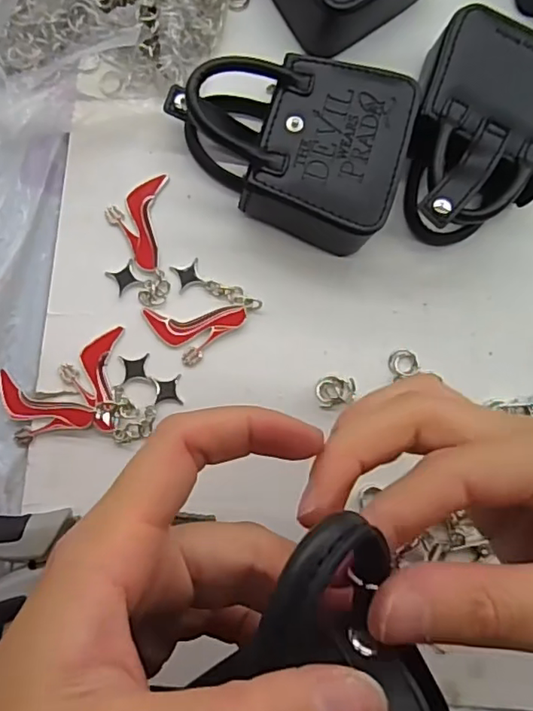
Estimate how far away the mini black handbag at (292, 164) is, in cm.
26.1
